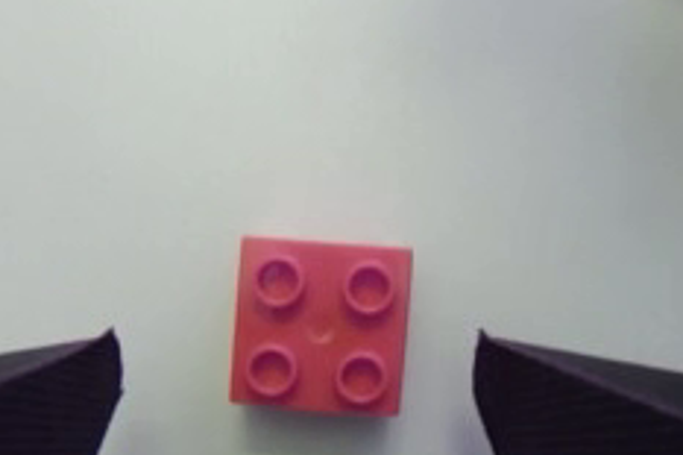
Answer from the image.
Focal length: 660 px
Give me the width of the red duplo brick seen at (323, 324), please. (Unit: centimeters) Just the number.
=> 3.1
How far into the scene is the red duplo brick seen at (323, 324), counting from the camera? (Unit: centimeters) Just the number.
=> 11.7
